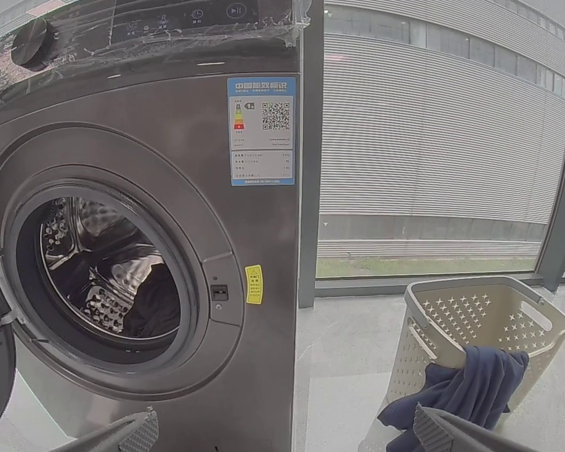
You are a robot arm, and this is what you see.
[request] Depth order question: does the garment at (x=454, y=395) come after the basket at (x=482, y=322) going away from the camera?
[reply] nope
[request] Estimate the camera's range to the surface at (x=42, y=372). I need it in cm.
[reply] 38.5 centimeters
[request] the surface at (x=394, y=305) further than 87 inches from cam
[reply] nope
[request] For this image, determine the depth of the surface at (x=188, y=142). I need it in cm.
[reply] 28.1 centimeters
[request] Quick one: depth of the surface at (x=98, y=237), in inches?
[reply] 22.6 inches
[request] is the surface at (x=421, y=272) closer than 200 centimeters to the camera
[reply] yep
